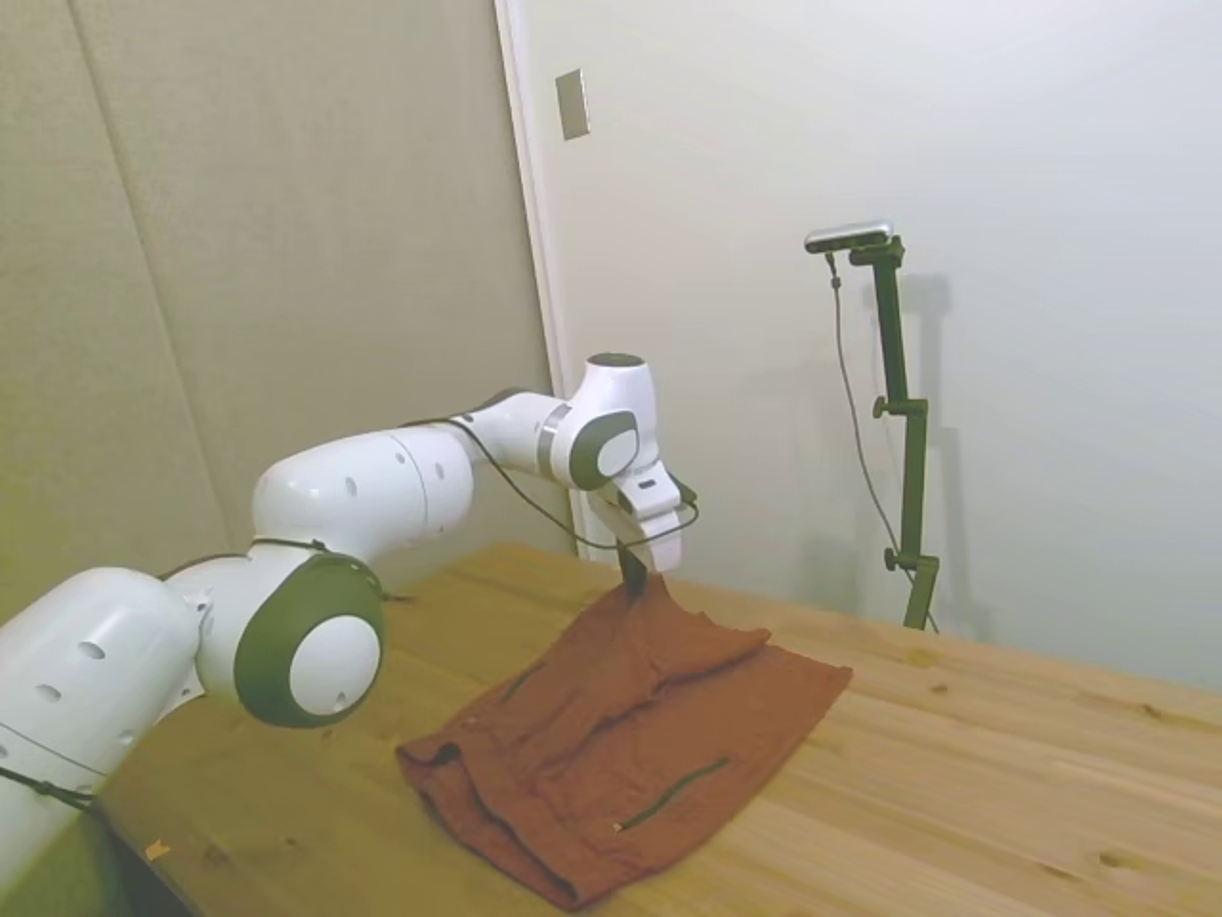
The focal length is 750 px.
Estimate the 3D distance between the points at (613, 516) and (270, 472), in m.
0.496
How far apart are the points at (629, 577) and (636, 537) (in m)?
0.108
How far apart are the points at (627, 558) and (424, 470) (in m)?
0.439
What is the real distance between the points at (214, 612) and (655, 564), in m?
0.505
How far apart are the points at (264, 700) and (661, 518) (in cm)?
50.9
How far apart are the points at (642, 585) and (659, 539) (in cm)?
15.6
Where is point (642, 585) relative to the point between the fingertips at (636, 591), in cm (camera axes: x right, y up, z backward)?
0.7, 1.0, 1.3
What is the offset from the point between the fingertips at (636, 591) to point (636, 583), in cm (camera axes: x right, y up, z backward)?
-0.1, 1.4, 2.1
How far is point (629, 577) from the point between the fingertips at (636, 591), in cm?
3.3
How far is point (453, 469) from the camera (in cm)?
64.5
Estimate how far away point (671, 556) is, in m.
0.909
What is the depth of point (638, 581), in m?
1.021
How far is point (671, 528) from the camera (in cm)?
89.9
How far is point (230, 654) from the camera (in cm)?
49.9
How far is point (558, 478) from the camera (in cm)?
83.3
